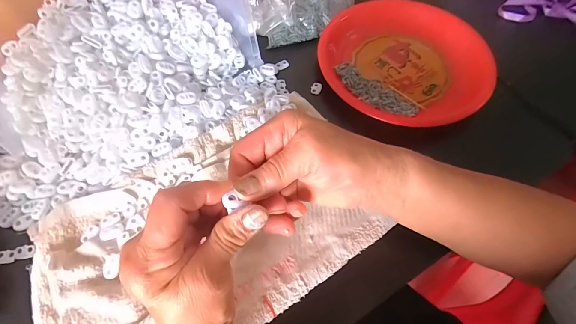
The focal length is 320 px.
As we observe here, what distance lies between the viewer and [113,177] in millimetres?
342

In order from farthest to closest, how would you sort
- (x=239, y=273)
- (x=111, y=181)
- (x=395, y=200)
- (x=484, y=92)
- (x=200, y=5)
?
1. (x=200, y=5)
2. (x=484, y=92)
3. (x=111, y=181)
4. (x=239, y=273)
5. (x=395, y=200)

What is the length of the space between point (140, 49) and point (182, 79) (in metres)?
0.067

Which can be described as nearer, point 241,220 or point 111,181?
point 241,220

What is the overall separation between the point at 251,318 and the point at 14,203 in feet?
0.920

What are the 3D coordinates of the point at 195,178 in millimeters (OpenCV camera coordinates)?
(-101, 18, 353)

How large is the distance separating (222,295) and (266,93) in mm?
266

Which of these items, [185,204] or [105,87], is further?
[105,87]

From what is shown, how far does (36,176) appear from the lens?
0.347 metres

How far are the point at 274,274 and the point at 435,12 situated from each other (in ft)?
1.371

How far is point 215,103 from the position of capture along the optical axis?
1.268 ft

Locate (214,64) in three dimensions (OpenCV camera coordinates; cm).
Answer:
(-9.6, -12.7, 41.6)

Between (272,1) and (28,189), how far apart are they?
14.28 inches

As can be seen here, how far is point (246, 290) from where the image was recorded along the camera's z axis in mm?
299

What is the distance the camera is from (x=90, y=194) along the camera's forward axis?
1.127 feet

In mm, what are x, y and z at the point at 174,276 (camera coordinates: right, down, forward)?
(-68, 69, 194)

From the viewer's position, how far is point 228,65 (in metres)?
0.425

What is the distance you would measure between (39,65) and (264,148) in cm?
30.4

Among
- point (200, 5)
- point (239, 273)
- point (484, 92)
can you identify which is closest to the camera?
point (239, 273)

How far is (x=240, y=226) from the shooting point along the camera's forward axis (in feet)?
0.706

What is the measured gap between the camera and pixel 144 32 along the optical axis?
1.287 feet

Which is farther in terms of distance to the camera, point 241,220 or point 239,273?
point 239,273

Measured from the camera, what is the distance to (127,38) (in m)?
0.392
